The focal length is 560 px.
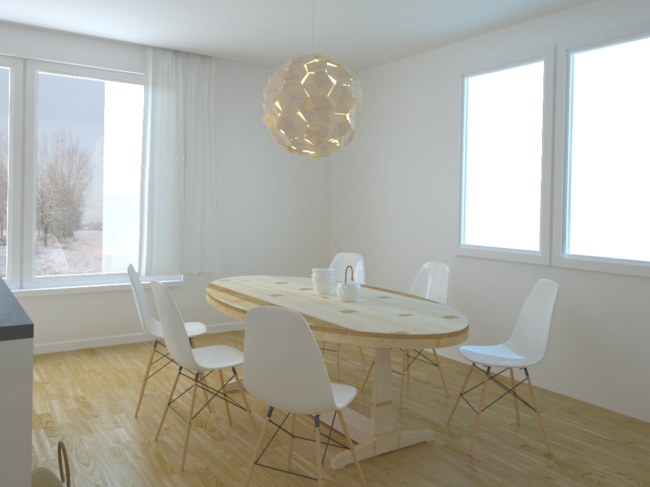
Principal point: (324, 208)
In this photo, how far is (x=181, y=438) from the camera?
3088mm

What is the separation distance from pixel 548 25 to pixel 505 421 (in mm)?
2755

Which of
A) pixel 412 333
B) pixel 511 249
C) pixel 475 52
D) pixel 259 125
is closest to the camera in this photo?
pixel 412 333

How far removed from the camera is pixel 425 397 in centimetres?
383

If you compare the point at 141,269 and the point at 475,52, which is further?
the point at 141,269

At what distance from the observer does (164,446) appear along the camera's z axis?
2.99m

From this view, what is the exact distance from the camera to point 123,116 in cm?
514

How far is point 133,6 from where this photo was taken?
4043mm

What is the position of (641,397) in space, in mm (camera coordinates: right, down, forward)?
(1968, 1178, 3494)

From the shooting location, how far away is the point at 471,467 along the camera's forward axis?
9.23 ft

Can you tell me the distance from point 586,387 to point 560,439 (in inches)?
29.6

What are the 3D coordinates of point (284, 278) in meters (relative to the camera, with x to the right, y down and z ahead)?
(-0.31, 0.54, 4.29)

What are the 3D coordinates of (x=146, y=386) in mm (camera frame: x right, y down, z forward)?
(-1247, 1251, 3934)

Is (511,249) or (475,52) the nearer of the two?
(511,249)

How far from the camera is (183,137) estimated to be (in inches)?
207

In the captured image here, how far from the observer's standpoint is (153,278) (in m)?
5.29

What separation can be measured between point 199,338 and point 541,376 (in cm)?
303

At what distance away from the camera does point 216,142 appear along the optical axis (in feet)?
18.0

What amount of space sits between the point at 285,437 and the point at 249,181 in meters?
3.11

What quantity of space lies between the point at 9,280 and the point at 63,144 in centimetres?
122

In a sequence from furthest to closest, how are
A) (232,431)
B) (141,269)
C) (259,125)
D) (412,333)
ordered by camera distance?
(259,125) > (141,269) > (232,431) > (412,333)

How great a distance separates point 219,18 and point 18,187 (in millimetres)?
2181

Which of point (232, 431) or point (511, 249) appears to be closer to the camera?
point (232, 431)
